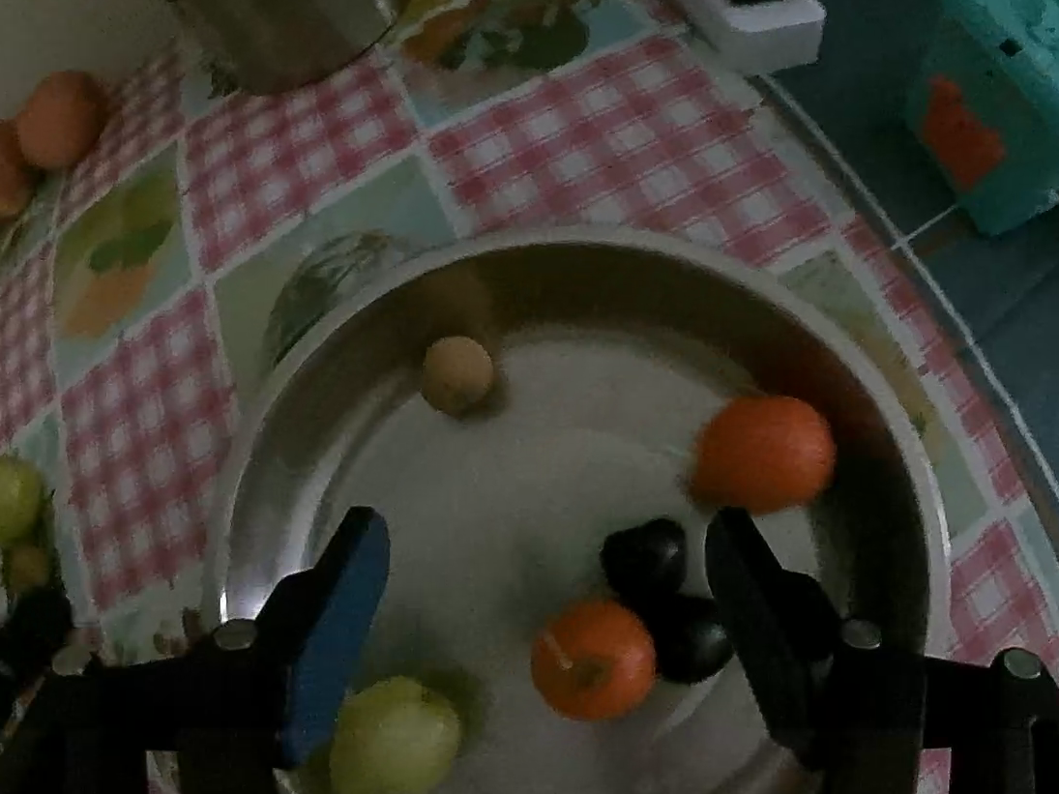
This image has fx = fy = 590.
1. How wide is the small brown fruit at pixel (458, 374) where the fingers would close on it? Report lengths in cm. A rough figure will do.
3 centimeters.
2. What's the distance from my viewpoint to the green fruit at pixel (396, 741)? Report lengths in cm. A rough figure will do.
15 centimeters.
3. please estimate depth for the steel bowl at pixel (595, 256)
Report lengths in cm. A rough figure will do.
18 centimeters.
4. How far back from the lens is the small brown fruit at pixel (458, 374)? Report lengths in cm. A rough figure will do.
19 centimeters.
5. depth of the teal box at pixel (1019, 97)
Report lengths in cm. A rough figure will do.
13 centimeters.
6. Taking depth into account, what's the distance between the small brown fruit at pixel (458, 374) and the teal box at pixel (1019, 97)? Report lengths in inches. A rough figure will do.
8 inches.
